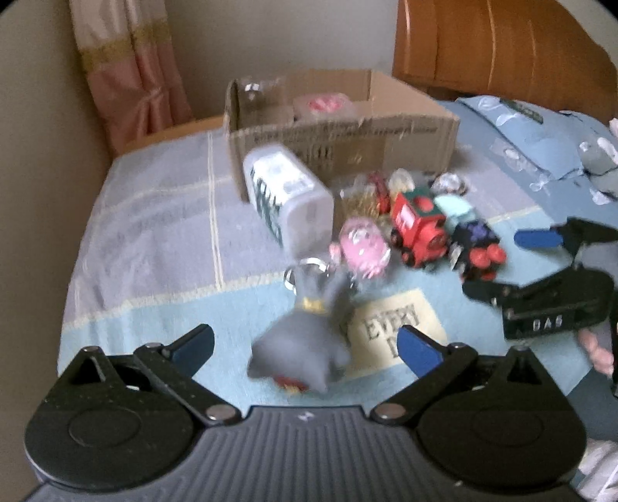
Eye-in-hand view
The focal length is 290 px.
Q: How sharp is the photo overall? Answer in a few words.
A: Slightly soft and blurry.
Q: depth of the spot at (425,398)
(in cm)
A: about 6.4 cm
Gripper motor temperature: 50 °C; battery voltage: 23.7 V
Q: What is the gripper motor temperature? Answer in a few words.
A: 50 °C
Q: What depth does the camera see the spot at (382,296) at, in cm?
A: about 21.3 cm
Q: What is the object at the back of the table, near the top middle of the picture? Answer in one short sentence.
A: It is an open cardboard box.
Q: Compute the depth of the curtain @ (128,70) in camera coordinates. (in cm)
A: about 45.6 cm
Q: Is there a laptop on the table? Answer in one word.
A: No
Q: Which is further off, the spot at (350,90) or the spot at (345,142)?
A: the spot at (350,90)
